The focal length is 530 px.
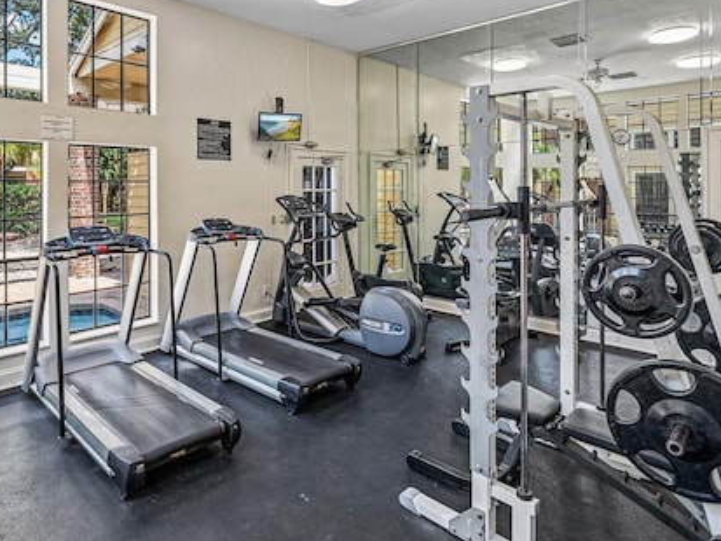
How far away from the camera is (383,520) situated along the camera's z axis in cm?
270

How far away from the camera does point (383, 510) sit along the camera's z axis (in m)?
2.78

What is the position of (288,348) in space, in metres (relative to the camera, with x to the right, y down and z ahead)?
(-0.65, 0.68, 4.62)

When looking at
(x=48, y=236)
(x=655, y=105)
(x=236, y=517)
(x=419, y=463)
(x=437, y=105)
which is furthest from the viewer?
(x=437, y=105)

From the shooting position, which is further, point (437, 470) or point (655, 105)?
point (655, 105)

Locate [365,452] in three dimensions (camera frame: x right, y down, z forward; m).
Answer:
(0.01, 1.12, 3.35)

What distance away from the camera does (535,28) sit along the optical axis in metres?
5.93

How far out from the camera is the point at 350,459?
10.7 ft

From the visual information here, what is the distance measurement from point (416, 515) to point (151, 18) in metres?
4.85

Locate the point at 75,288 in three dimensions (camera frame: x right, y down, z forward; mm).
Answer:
(-2793, 184, 4841)

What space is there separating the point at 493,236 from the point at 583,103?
27.1 inches

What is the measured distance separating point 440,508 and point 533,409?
2.48ft

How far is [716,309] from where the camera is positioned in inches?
103

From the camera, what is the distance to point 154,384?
3.69m

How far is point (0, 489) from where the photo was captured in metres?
2.70

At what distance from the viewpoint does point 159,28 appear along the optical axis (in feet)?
16.0

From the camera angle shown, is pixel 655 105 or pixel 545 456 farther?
pixel 655 105

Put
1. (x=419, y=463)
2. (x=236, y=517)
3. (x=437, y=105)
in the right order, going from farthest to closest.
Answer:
(x=437, y=105) → (x=419, y=463) → (x=236, y=517)

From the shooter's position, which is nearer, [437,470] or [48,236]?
[437,470]

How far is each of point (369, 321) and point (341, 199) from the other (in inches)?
105

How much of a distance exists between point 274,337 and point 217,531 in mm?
2456

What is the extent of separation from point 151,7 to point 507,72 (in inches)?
163

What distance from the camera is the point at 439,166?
291 inches
